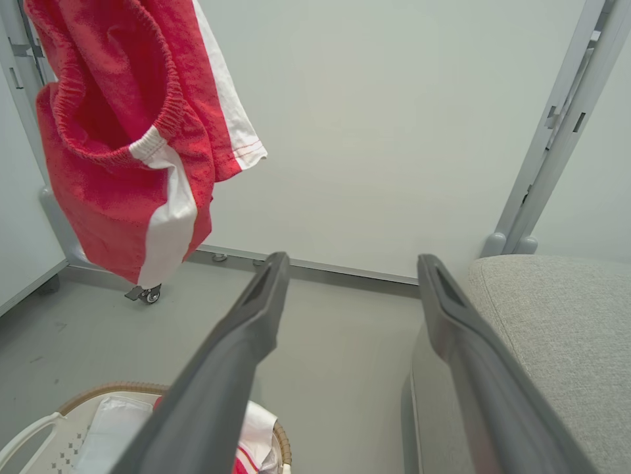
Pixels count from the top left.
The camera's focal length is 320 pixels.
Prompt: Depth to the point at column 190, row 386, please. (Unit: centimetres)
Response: 6.6

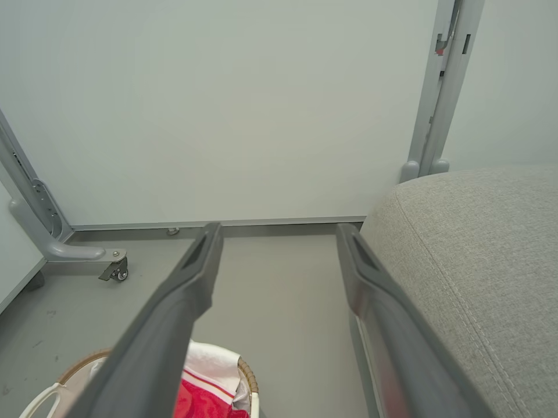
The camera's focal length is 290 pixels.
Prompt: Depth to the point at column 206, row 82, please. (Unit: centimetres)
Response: 59.9

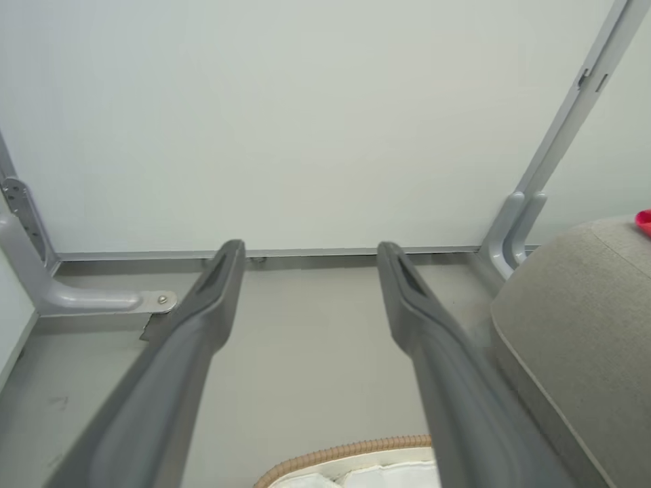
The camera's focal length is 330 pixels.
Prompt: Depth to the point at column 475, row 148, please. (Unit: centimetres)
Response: 66.2

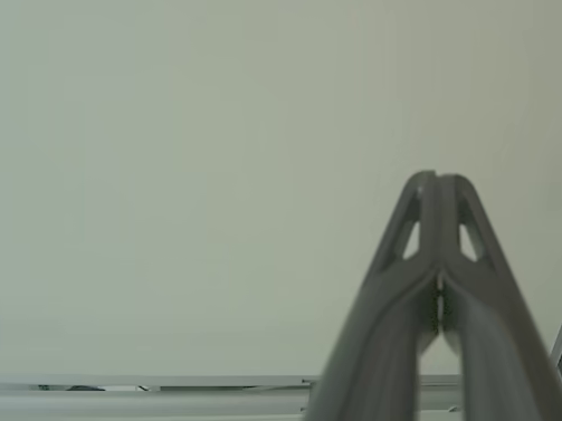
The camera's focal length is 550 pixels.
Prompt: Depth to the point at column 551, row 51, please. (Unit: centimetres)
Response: 60.6

